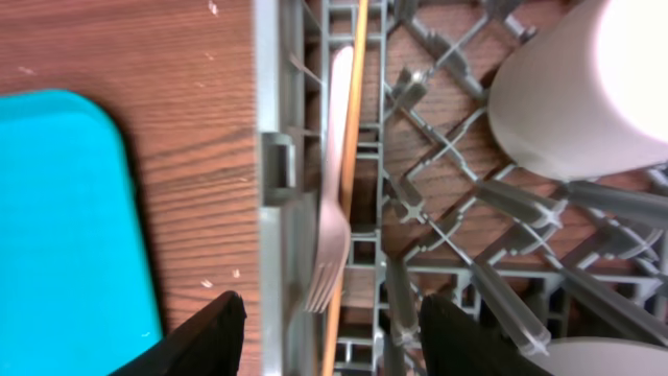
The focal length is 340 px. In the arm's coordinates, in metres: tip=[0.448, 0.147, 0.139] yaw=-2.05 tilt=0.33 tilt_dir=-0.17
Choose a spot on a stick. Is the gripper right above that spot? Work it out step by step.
Stick: at (360, 31)
Spot straight below the gripper: (348, 234)
Offset right in the picture: about 0.005 m
Offset up in the picture: about 0.111 m
Picture right, in the arm's axes = (cos(yaw), sin(yaw)) = (cos(-2.05), sin(-2.05)) = (-0.461, -0.887)
Picture up, in the arm's axes = (-sin(yaw), cos(yaw)) = (0.887, -0.461)
Move = offset right * picture right + offset up * picture up = 0.005 * (-0.461, -0.887) + 0.111 * (0.887, -0.461) = (0.096, -0.056) m
New position = tip + move = (0.448, 0.147) + (0.096, -0.056) = (0.544, 0.091) m
Distance to move = sqrt(0.096^2 + (-0.056)^2) = 0.111 m
Lined up (within 0.02 m)? 0.111 >= 0.02, so no
